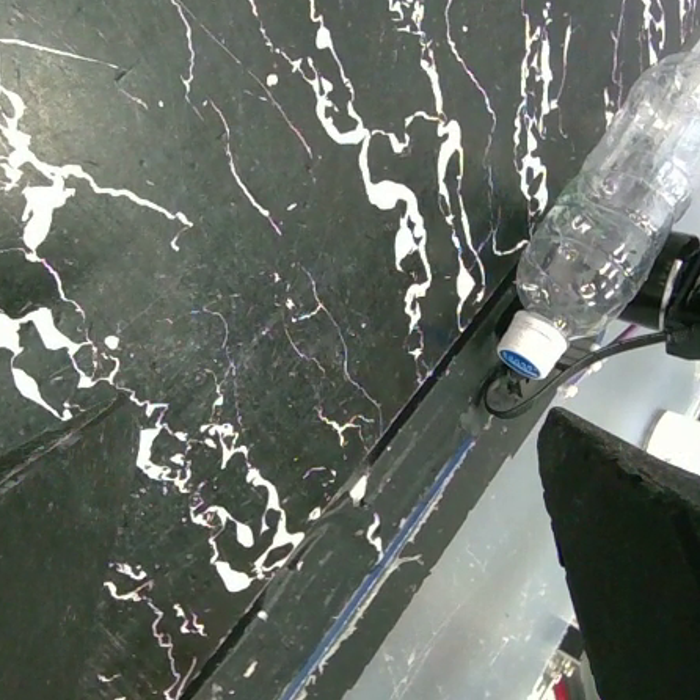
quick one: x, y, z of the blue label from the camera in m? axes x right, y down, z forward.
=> [0.091, 0.014, 0.360]
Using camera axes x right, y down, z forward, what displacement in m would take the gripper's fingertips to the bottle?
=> [0.138, -0.071, 0.205]
